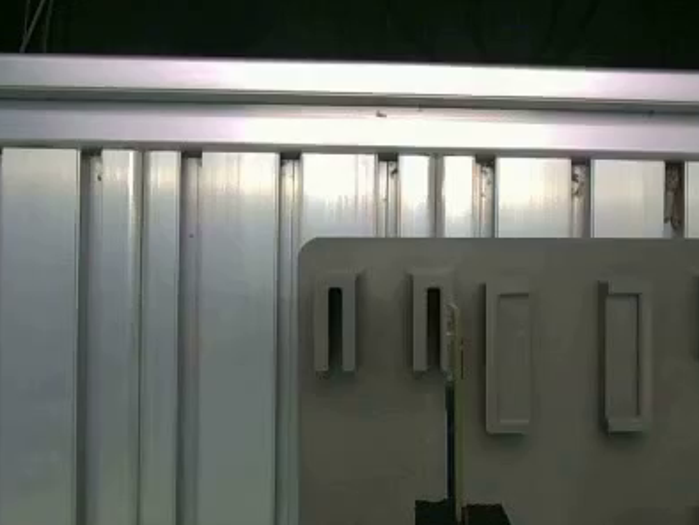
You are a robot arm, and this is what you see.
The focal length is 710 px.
viewer distance to the ribbed aluminium table at pixel (80, 360) ... 29.3 cm.
depth to the flat grey plastic fixture tray at pixel (593, 501) ... 27.4 cm.
estimated 3D distance, the flat grey plastic fixture tray at pixel (593, 501) to the ribbed aluminium table at pixel (80, 360) ... 21.4 cm.
distance from camera to point (609, 238) ... 27.5 cm.
distance to point (472, 18) minus distance to point (361, 431) ... 84.1 cm.
